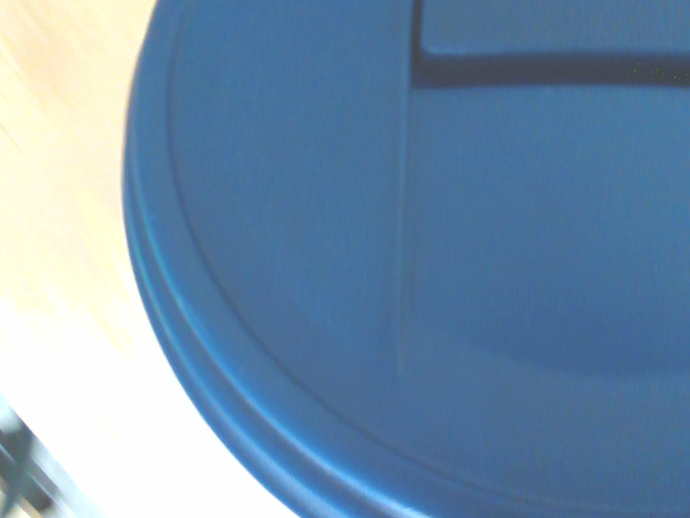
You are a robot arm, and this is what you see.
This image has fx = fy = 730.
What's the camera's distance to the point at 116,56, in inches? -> Roughly 13.2 inches
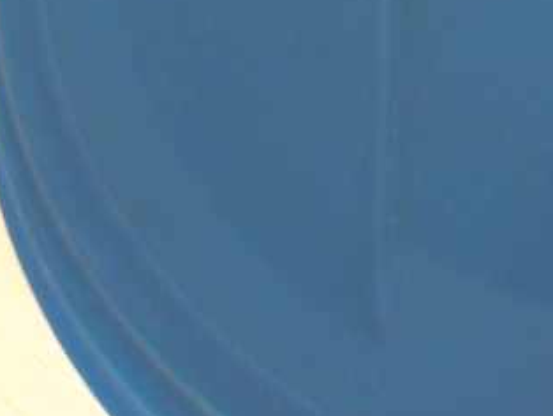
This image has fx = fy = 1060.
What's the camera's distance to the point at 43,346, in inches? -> Roughly 17.0 inches
